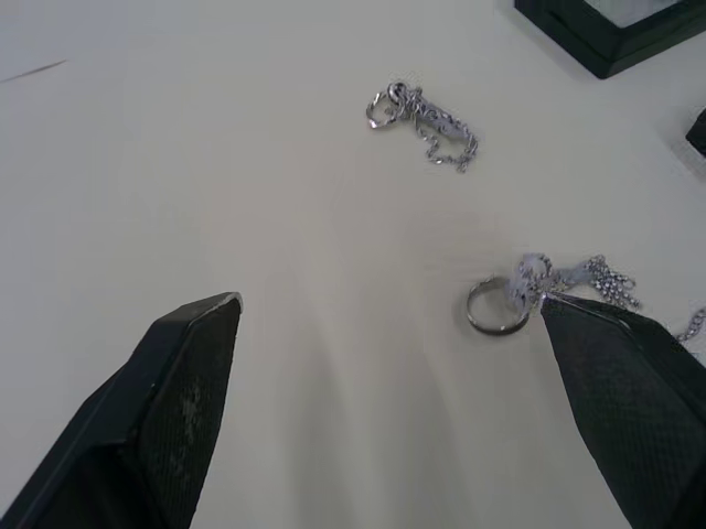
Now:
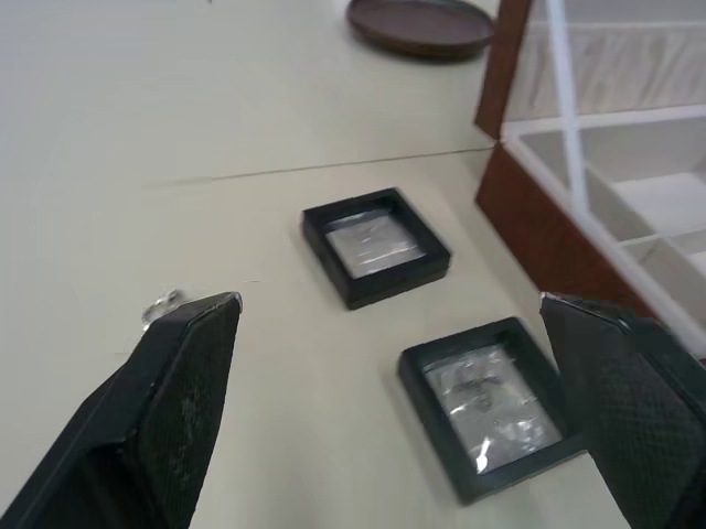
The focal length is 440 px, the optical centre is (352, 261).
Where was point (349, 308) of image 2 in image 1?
[600, 74]
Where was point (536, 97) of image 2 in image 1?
out of view
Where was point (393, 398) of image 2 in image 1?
[687, 163]
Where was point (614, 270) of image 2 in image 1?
out of view
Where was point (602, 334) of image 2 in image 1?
on the gripper
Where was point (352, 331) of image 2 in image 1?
[609, 99]
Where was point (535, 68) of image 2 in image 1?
out of view
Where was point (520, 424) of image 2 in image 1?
out of view
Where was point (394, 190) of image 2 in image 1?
out of view
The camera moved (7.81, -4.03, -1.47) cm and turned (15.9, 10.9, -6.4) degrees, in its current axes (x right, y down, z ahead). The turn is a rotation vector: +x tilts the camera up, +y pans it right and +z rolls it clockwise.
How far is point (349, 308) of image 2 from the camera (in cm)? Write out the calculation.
Match in image 1: (600, 74)
Lens distortion: small
Corrected for the turn = (600, 74) rotated by (-15.9, -10.9, 6.4) degrees = (498, 235)
Parallax in x = 498 − 349 = 149 px
Pixels from centre = 498 − 352 = 146 px
Depth = (focal length × move right − pixels from centre × move ahead) / parallax = (440 × 7.81 − 146 × (-1.47)) / 149 = (3436.4 − (-214.62)) / 149 = 3651.02 / 149 = 24.5 cm
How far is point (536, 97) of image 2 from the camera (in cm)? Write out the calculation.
Match in image 1: out of view, so can't triangulate
Depth ≈ 29.7 cm
